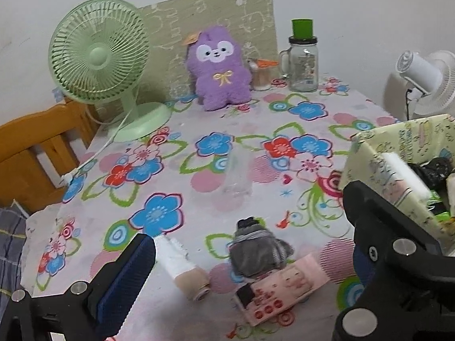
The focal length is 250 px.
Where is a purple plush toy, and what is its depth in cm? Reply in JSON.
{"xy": [215, 62], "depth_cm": 53.9}
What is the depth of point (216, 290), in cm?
23.8
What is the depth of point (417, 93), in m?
0.684
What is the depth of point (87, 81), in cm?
37.4
